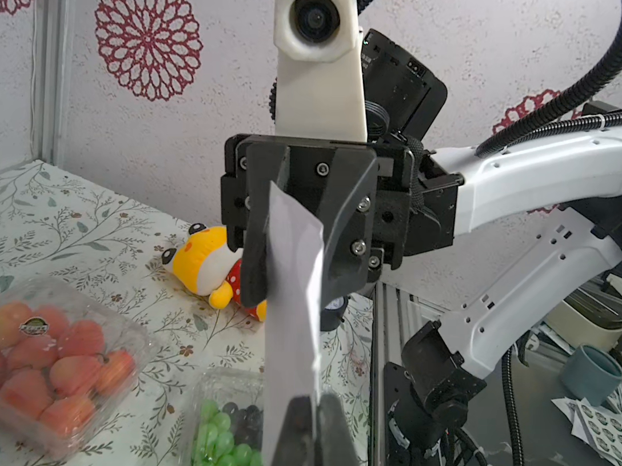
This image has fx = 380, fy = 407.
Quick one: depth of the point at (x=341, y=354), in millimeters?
Depth: 598 mm.
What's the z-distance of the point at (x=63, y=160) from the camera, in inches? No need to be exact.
Estimated at 32 in.
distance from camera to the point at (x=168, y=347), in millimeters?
About 515 mm from the camera.
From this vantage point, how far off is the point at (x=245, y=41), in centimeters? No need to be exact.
64 cm, roughly.
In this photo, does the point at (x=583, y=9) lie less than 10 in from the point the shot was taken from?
no
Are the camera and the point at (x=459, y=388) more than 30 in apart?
no
